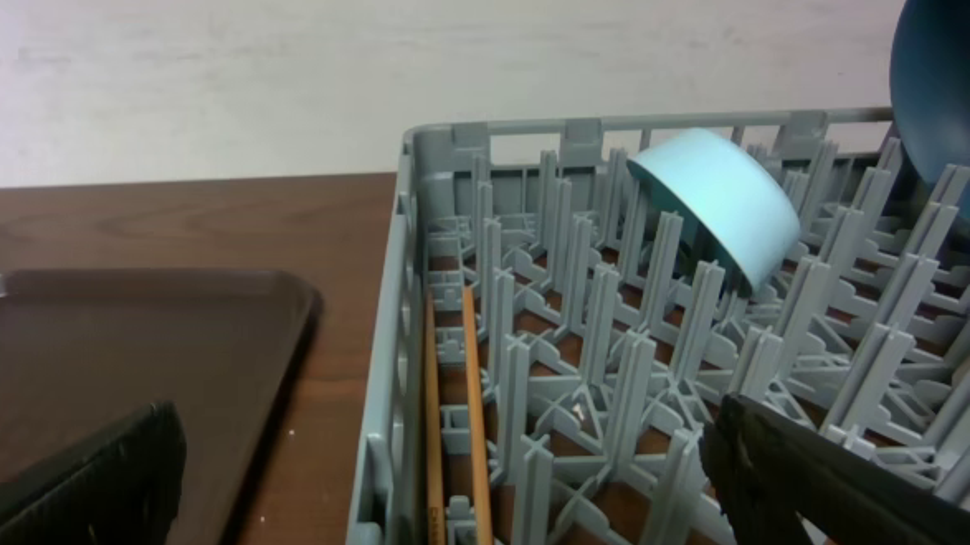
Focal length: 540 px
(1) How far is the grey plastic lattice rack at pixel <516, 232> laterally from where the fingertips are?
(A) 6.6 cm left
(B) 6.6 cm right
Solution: B
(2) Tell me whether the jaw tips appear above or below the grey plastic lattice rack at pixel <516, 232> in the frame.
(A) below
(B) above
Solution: A
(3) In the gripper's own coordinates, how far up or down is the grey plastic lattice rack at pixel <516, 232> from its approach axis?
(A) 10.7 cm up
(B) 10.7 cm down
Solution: B
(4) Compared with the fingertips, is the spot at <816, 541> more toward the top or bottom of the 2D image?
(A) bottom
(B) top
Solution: A
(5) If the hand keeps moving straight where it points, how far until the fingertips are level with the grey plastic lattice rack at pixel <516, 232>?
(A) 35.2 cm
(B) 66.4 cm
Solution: A
